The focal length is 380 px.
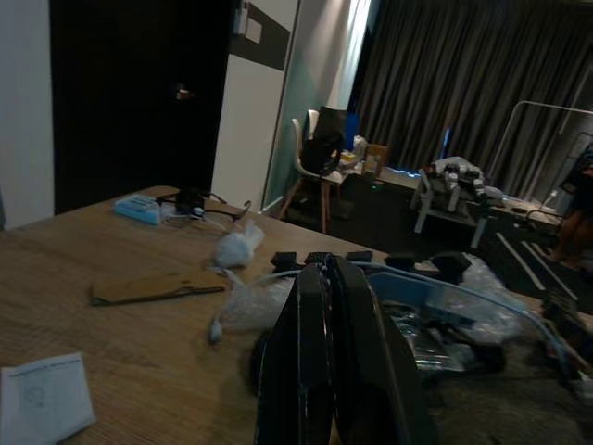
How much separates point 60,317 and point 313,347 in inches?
14.95

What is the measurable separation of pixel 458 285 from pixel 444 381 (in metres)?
0.106

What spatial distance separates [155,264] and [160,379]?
0.206m

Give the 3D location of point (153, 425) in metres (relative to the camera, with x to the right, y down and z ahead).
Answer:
(-0.104, 0.154, 0.278)

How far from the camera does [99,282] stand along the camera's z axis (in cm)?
43.1

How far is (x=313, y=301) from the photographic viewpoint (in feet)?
0.261

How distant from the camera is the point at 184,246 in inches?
22.26

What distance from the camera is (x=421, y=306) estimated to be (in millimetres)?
357

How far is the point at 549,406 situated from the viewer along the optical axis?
0.286 m

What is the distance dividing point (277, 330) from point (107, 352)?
1.040ft

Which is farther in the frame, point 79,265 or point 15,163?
point 15,163

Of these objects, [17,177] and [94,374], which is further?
[17,177]

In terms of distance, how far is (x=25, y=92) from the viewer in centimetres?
81.3

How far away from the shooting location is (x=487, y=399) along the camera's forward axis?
0.954 feet

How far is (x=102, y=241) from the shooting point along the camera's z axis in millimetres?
525

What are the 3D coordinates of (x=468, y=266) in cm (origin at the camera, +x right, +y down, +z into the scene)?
(17.4, 5.0, 38.1)

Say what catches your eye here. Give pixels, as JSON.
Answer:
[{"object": "pale wall panel", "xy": [249, 101]}]

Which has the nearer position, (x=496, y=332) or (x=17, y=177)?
(x=496, y=332)
